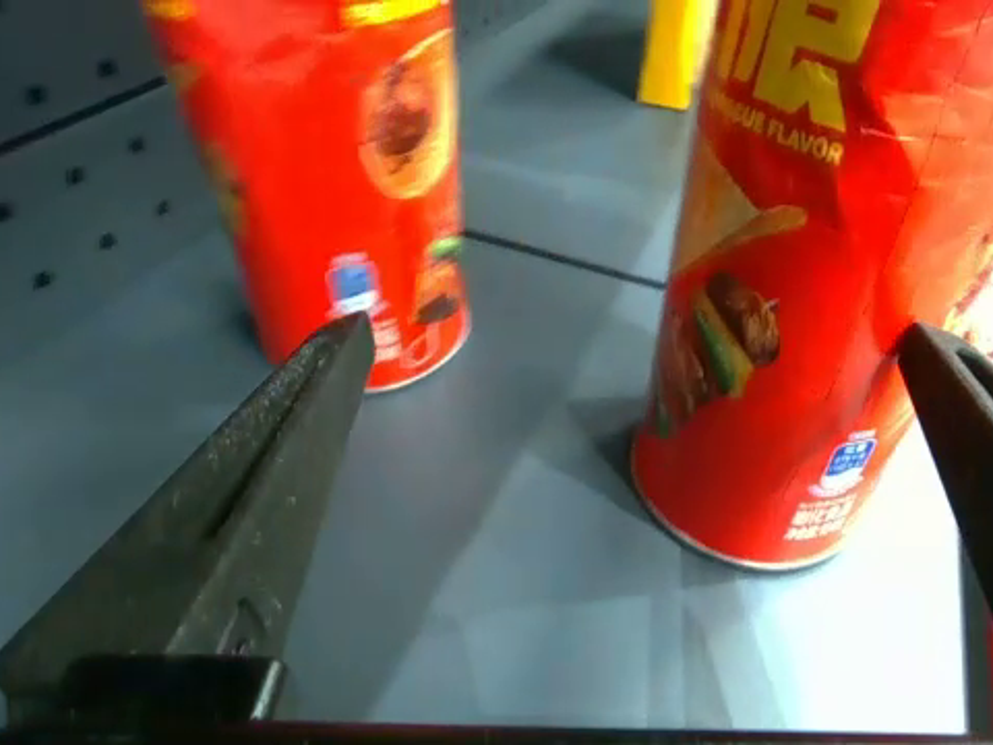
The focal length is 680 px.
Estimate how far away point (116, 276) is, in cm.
24.1
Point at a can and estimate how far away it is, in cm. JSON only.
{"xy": [892, 114], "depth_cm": 9.9}
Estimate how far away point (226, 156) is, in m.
0.159
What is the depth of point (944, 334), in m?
0.119
